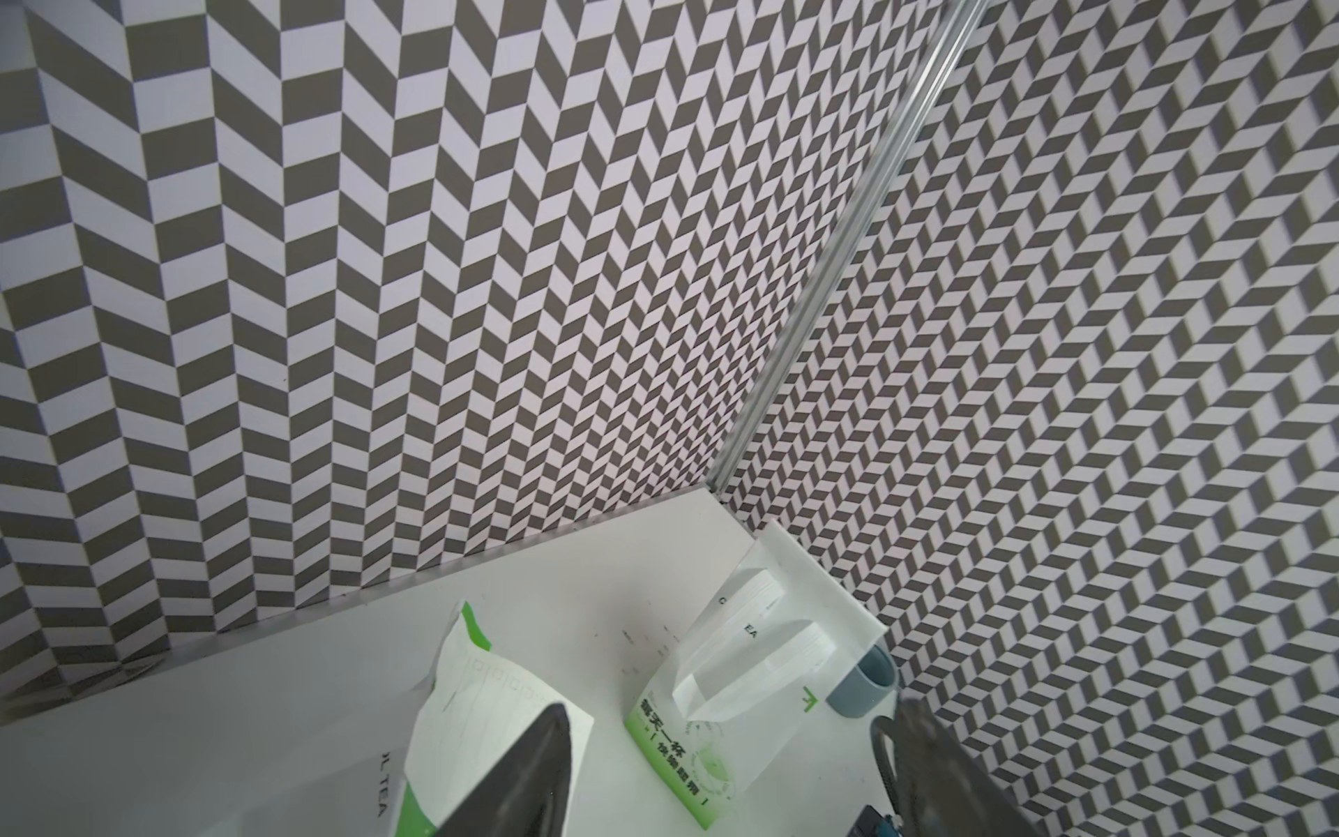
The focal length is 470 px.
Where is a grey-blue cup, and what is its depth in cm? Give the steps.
Position in the image: (872, 678)
Endpoints: (840, 713), (893, 661)
Apparent size = √((893 − 840)² + (713 − 661)²) = 74 px
Real size ≈ 9.2 cm
Depth = focal length × real size ÷ apparent size = 470 × 9.2 ÷ 74 = 58.4 cm
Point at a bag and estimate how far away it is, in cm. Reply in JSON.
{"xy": [783, 632], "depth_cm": 37.2}
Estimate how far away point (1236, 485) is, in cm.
48.7
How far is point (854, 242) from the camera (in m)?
0.67
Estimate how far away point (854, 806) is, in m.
0.52
